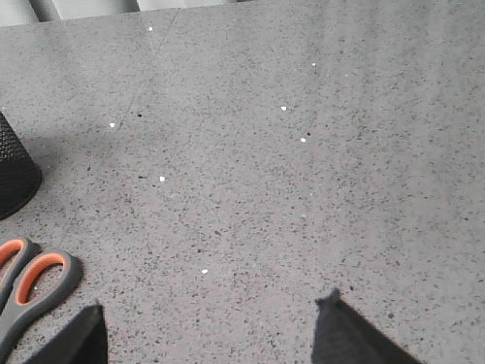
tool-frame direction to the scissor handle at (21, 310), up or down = down
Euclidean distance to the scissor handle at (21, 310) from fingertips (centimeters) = 24
